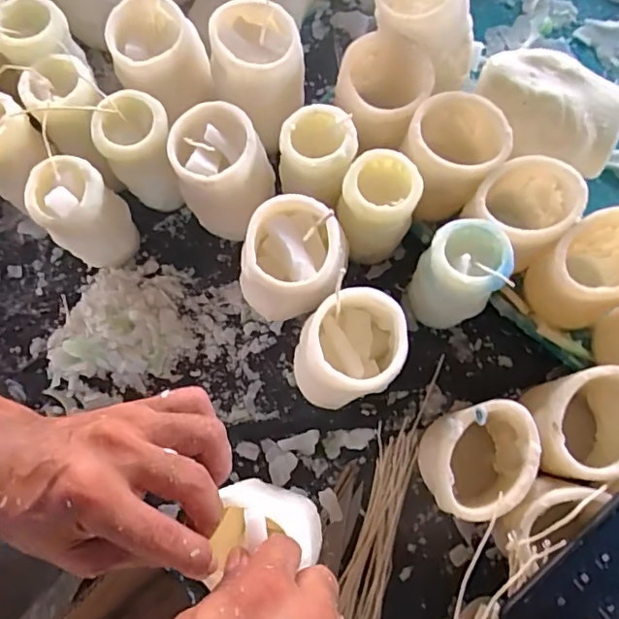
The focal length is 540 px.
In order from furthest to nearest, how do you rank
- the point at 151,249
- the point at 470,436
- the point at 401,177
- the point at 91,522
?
the point at 151,249 → the point at 470,436 → the point at 401,177 → the point at 91,522

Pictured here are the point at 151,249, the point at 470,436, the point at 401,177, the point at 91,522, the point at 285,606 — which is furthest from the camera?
the point at 151,249

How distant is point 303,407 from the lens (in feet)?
1.41

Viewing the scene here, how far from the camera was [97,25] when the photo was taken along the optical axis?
0.46m

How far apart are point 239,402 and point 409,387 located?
137 millimetres

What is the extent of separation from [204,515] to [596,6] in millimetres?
553

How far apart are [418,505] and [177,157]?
12.23 inches

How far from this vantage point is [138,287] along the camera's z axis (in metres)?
0.45

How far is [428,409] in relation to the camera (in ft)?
1.39

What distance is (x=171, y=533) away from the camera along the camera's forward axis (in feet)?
0.86

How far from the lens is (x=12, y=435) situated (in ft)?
0.95

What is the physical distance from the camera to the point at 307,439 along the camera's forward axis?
1.390ft

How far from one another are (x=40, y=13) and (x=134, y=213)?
15.9 centimetres

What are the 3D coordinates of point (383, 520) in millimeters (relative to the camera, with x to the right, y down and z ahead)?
(55, 157, 401)

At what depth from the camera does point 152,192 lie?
43.0cm

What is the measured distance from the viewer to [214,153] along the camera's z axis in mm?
380

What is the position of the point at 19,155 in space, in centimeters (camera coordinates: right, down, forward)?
(-20.5, -10.9, 38.3)

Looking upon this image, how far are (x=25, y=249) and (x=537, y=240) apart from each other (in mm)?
411

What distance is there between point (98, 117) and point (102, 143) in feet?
0.05

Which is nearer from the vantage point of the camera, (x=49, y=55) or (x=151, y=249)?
(x=49, y=55)

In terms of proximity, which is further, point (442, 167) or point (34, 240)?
point (34, 240)

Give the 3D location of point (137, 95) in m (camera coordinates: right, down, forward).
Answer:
(-0.120, -0.149, 0.376)

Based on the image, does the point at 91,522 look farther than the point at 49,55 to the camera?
No
